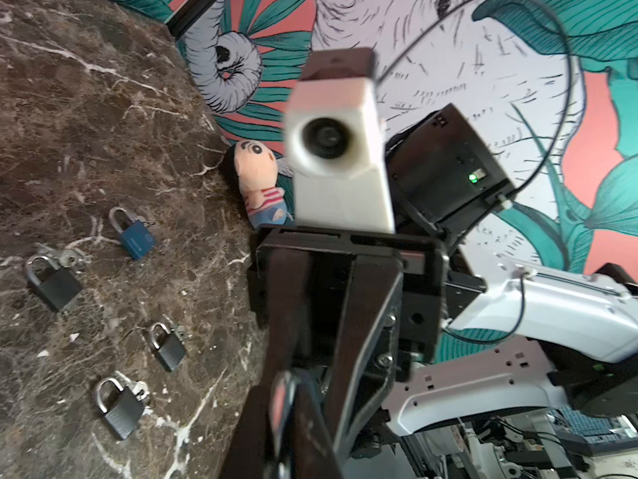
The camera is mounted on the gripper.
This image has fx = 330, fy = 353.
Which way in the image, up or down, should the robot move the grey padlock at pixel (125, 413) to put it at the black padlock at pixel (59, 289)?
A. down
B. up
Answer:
B
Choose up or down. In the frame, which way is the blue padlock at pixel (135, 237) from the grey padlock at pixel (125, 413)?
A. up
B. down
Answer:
A
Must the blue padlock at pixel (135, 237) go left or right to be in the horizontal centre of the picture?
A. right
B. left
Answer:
A
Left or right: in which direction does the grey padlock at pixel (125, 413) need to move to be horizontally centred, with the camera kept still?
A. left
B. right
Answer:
B
